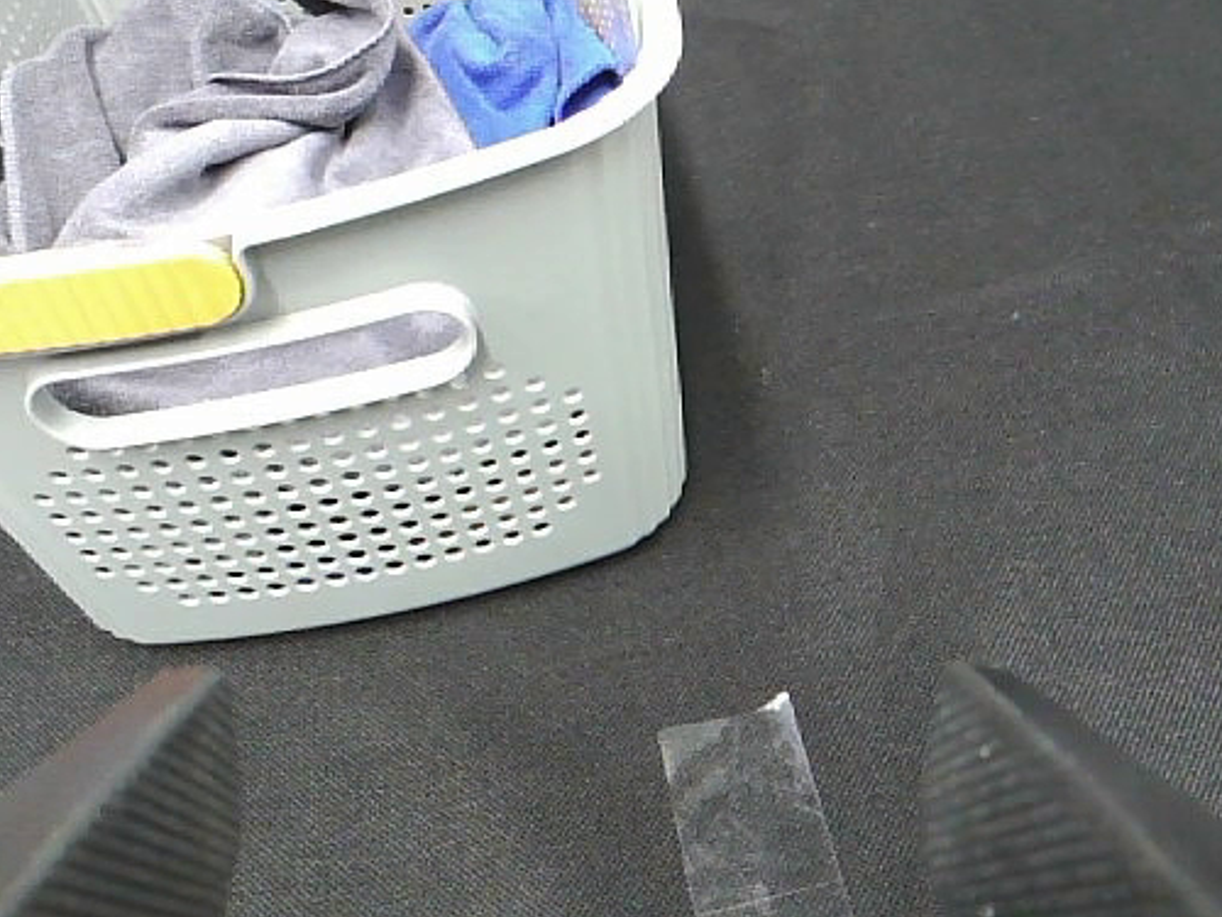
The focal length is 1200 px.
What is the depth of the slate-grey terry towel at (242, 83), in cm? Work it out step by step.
Physical size: about 16.1 cm
Edges: (6, 159), (404, 32)
Size in pixels = sqrt((404 - 6)^2 + (159 - 32)^2) = 418 px
Distance from the camera = focal length * physical size / size in pixels = 1200 * 16.1 / 418 = 46.2 cm
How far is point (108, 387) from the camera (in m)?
0.336
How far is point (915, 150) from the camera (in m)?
0.568
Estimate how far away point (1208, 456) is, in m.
0.434
